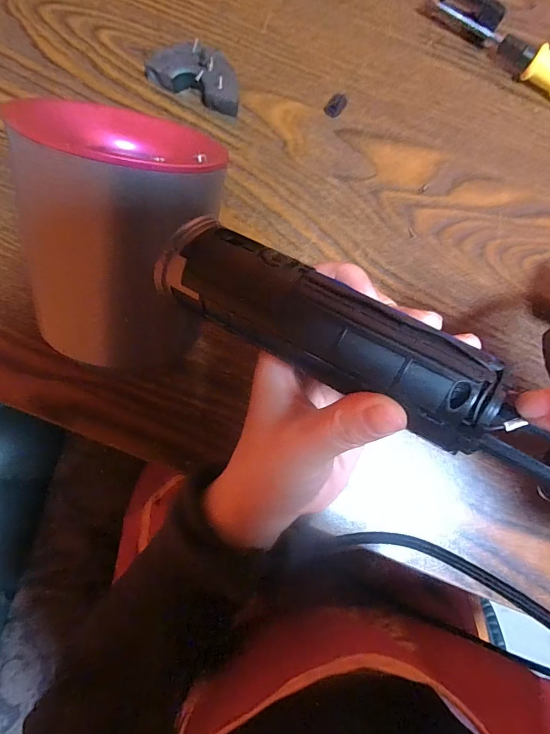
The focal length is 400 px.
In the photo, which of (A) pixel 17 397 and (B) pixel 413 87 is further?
(B) pixel 413 87

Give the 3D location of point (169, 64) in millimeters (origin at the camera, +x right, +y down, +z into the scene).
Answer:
(-66, -188, 246)

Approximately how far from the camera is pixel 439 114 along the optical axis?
0.883 feet

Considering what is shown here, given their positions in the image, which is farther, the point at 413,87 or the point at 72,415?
the point at 413,87

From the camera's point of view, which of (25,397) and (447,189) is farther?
(447,189)

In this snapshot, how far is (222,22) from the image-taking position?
0.265 meters

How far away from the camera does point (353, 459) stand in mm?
190

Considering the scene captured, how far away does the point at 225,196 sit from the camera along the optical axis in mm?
254

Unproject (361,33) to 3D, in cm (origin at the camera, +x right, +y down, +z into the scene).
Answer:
(5.9, -22.8, 27.1)

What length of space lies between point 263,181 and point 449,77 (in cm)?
15.0

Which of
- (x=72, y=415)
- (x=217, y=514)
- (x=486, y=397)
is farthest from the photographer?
(x=72, y=415)

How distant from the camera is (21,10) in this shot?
25.6 cm

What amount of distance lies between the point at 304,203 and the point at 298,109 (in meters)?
0.065

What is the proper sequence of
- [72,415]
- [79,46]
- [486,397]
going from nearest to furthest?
[486,397] < [72,415] < [79,46]

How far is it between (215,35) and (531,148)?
0.748ft

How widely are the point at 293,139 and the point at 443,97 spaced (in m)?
0.108

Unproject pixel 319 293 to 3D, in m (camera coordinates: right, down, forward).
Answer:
(0.015, -0.025, 0.136)

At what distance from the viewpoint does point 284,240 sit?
0.846ft

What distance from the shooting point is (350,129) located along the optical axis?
0.265 metres

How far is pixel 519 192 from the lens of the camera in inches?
10.56

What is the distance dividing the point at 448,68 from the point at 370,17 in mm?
64

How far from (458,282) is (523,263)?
4.7cm

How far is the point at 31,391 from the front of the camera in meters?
0.235
